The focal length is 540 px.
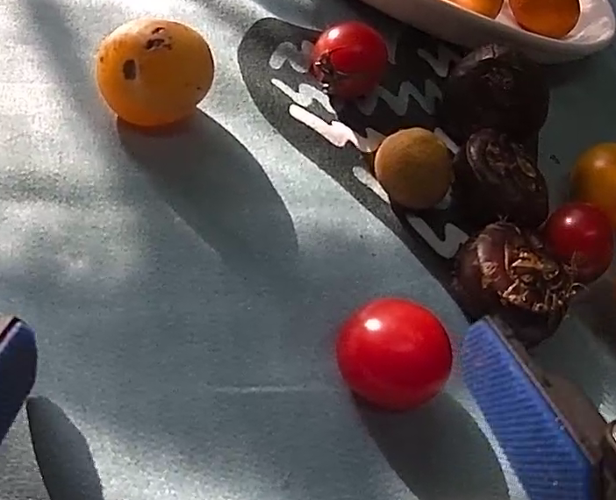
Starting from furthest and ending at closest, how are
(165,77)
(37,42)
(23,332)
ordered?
(37,42) → (165,77) → (23,332)

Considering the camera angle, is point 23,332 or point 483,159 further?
point 483,159

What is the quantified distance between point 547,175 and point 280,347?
15.3 cm

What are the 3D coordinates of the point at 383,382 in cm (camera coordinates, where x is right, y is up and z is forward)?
(1.9, -3.4, 13.3)

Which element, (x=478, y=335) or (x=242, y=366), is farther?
(x=242, y=366)

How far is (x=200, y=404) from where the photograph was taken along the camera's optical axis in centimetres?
13.4

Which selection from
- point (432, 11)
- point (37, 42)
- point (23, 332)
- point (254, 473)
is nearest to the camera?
point (23, 332)

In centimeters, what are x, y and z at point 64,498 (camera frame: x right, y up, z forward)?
(-5.4, -6.1, 10.8)

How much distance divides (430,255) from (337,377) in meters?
0.058

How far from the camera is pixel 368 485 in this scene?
0.134 m

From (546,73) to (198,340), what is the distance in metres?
0.238

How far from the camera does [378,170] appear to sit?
18.4cm

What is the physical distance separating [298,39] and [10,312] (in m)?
0.163

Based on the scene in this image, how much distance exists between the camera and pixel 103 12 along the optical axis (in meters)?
0.199

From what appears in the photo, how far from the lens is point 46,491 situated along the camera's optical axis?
0.108 m

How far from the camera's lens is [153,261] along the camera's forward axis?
0.151 m

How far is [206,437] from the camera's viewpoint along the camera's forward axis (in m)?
0.130

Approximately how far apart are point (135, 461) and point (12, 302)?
5.4cm

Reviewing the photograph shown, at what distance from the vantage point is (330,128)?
0.200 meters

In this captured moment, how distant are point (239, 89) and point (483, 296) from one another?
4.58 inches

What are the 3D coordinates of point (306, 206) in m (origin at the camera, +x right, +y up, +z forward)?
(0.000, 0.014, 0.178)

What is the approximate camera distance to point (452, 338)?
16.4cm

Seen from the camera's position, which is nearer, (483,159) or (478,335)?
(478,335)
